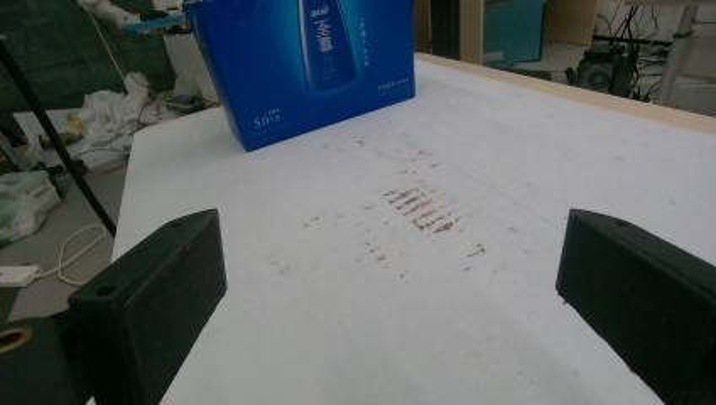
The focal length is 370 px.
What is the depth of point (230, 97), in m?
0.40
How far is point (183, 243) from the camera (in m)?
0.07
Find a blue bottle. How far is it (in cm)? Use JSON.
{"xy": [330, 64], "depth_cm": 43.7}
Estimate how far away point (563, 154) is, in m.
0.33
